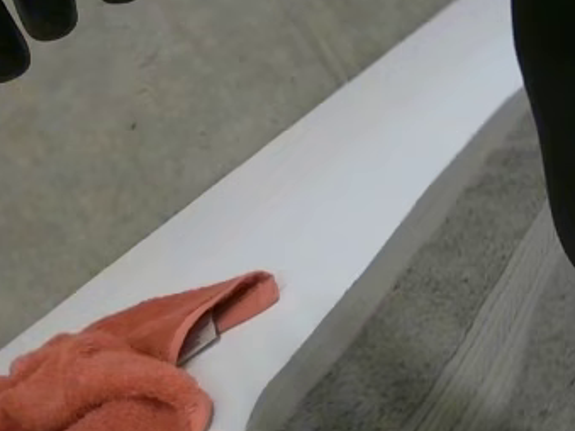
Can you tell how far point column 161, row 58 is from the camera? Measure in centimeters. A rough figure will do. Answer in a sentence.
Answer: Point column 161, row 58 has a depth from the camera of 65 cm.
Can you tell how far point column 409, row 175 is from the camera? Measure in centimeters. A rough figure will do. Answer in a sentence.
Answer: Point column 409, row 175 has a depth from the camera of 44 cm.
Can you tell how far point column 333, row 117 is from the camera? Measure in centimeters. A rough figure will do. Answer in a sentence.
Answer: Point column 333, row 117 has a depth from the camera of 64 cm.
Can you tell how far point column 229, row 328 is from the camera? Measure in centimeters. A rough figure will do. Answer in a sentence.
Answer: Point column 229, row 328 has a depth from the camera of 41 cm.
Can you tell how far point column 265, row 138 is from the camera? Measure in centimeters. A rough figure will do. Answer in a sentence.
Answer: Point column 265, row 138 has a depth from the camera of 70 cm.
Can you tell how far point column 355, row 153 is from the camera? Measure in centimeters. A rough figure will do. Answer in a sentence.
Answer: Point column 355, row 153 has a depth from the camera of 53 cm.
